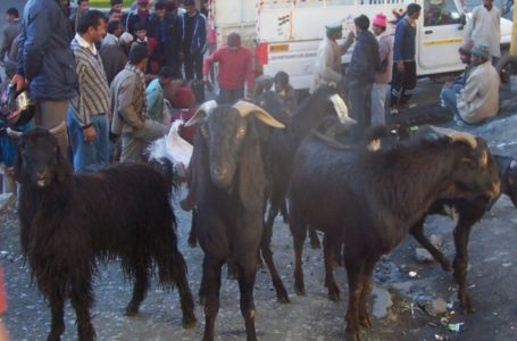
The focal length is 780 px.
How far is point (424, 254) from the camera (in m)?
7.992
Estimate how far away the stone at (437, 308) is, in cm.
691.0
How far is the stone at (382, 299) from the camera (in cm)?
691.8
